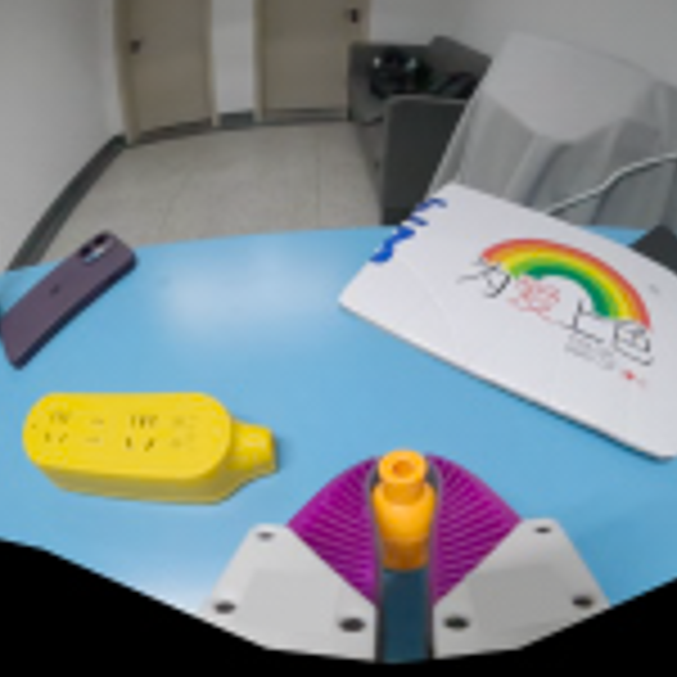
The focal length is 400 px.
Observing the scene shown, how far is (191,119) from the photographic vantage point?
2864mm

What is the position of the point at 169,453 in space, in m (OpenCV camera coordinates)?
(-0.089, 0.060, 0.184)

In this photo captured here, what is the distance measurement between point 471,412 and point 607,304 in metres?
0.16

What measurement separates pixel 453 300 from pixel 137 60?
359.8cm

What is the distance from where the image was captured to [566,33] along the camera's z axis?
1.16 metres

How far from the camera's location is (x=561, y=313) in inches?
10.62

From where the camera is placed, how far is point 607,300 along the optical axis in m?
0.27

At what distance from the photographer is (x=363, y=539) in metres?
0.10

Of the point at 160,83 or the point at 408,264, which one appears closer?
the point at 408,264

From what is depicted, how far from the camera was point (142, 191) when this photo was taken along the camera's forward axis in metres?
2.15

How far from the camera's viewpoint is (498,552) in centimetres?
8.3

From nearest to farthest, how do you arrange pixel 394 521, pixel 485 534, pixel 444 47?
1. pixel 485 534
2. pixel 394 521
3. pixel 444 47

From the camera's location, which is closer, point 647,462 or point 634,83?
point 647,462

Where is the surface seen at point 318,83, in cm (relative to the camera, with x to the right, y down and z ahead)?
(-23.4, -207.0, 275.8)

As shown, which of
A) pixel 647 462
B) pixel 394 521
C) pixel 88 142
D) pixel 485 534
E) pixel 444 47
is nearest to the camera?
pixel 485 534

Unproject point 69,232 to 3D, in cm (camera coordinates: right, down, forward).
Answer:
(-168.6, -59.0, 193.0)

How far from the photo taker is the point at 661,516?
0.17 meters

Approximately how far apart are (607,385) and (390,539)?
7.54 inches

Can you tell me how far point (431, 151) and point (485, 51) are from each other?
131.1 cm

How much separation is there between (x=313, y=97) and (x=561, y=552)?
345.9cm

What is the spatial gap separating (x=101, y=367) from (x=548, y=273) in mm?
370

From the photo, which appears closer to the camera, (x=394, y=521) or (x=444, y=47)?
(x=394, y=521)

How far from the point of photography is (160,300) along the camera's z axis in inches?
11.91
